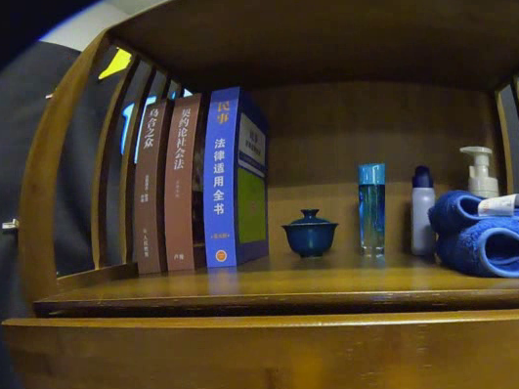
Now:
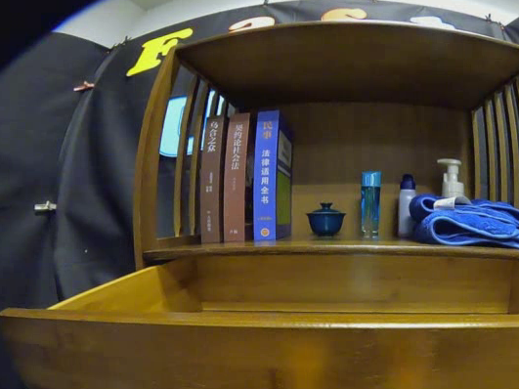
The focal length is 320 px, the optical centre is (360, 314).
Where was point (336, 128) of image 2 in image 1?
[324, 114]
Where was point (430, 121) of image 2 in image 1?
[444, 104]
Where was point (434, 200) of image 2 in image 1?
[477, 201]
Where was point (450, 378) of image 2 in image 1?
moved
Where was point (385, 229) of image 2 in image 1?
[393, 244]
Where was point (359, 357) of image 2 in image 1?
moved
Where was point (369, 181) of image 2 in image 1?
[370, 177]
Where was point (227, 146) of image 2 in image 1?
[169, 138]
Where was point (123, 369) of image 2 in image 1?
moved
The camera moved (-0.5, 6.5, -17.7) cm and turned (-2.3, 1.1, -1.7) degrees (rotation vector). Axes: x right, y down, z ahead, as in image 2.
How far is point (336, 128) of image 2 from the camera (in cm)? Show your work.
Same point in image 1: (324, 114)
Lens distortion: too large to triangulate
Depth: about 60.3 cm
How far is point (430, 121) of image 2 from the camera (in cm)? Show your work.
Same point in image 1: (444, 104)
Lens distortion: too large to triangulate
Depth: about 60.5 cm
